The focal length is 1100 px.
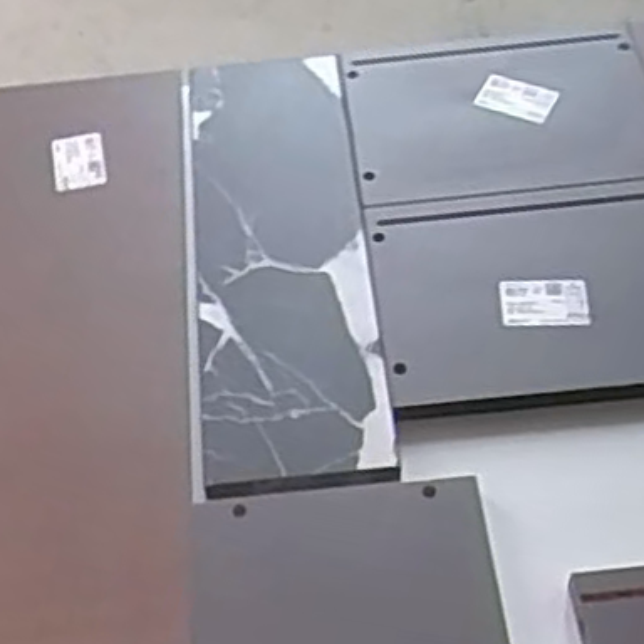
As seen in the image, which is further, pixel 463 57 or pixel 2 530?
pixel 463 57

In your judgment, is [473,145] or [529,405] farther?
[473,145]

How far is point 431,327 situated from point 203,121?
11.09 inches

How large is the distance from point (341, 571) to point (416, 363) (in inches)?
6.68

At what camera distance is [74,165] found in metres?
0.908

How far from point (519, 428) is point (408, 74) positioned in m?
0.358

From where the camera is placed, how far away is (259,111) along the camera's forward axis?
37.20 inches

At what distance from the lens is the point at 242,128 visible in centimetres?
93.2

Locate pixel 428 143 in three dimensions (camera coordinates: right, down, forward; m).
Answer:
(0.087, -0.146, 0.914)

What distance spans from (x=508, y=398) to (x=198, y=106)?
38.3cm

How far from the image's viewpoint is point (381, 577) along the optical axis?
677 millimetres

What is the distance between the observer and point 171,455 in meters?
0.742

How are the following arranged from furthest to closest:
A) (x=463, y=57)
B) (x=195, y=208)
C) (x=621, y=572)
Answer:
(x=463, y=57) > (x=195, y=208) > (x=621, y=572)

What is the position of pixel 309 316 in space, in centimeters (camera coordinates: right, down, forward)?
(-0.9, -0.4, 80.7)

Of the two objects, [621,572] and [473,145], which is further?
[473,145]

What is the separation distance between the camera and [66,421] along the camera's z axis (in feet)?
2.516

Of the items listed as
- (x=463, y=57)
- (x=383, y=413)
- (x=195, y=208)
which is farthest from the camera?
(x=463, y=57)

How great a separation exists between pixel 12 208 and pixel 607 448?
1.647ft

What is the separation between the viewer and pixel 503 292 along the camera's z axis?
0.812 metres

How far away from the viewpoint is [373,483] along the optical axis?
72.1 centimetres

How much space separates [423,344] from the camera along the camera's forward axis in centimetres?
79.0

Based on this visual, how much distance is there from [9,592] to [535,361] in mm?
388

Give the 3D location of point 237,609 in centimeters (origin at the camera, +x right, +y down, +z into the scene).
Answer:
(-5.2, 17.5, 66.6)
